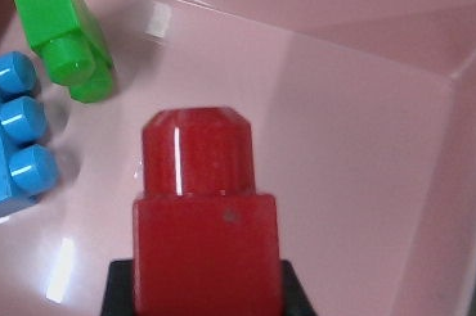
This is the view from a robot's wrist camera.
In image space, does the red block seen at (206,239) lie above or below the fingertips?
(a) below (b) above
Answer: (b)
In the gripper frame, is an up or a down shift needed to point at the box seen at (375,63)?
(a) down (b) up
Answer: (b)
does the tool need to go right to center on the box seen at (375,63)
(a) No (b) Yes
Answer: (b)
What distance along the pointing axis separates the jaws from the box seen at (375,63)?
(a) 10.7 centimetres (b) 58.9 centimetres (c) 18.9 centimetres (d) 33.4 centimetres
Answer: (c)
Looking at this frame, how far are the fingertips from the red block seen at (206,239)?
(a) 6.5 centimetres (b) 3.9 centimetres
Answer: (b)
